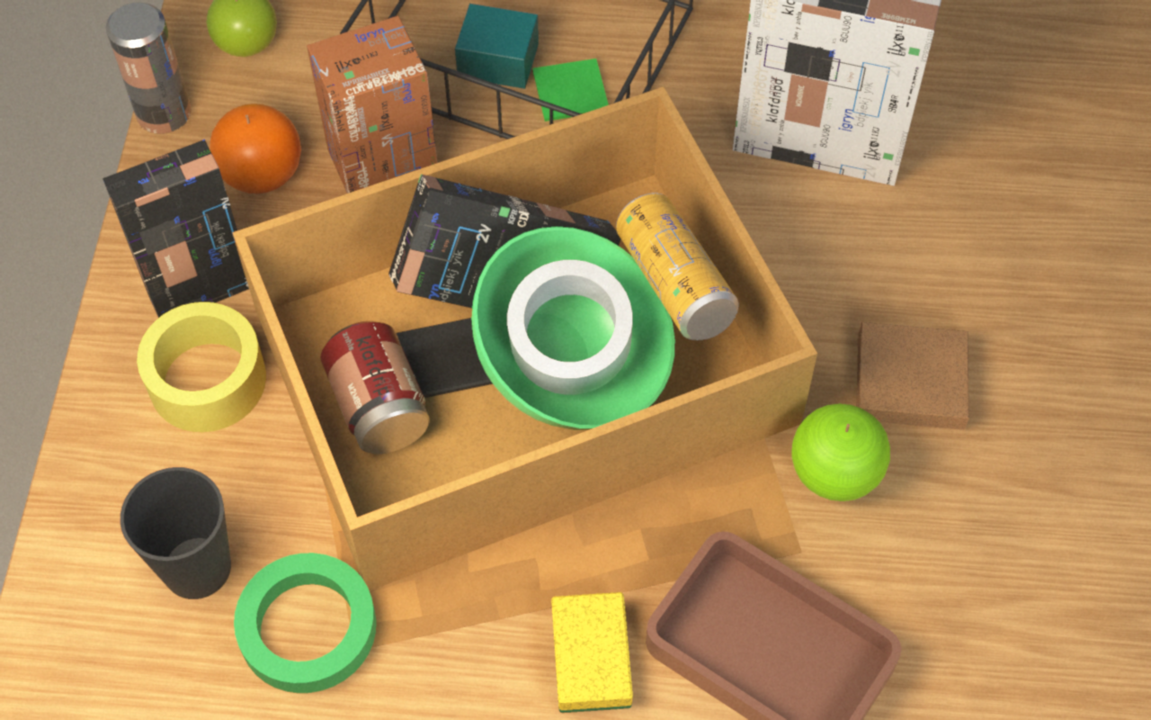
> depth of the jar @ (375,387)
Use a full sentence.
From the viewpoint of this photo, the jar @ (375,387) is 1.47 metres away.
> What depth would a depth sensor at the camera report for pixel (884,656)? Use a full sentence.
Pixel (884,656) sits 1.42 metres from the camera.
> If I drew a straight line from the sponge @ (592,652) to the can @ (676,266), how long would it be? Use a full sentence.
distance from the sponge @ (592,652) to the can @ (676,266) is roughly 0.32 metres
> Say how far the jar @ (375,387) is from pixel (196,201). Use a full sentence.
A string stretched from the jar @ (375,387) to pixel (196,201) would measure 0.22 metres.
> Tell me how far into the scene the sponge @ (592,652) sits, measured from the camera. Use a full sentence.
The distance from the camera to the sponge @ (592,652) is 1.40 metres.
> I'd like the distance from the camera to the can @ (676,266). Use a full sentence.
In this image, the depth of the can @ (676,266) is roughly 1.44 metres.
> What distance is pixel (509,255) from the camera at? Use a full sentence.
Pixel (509,255) lies at roughly 1.47 metres from the camera.
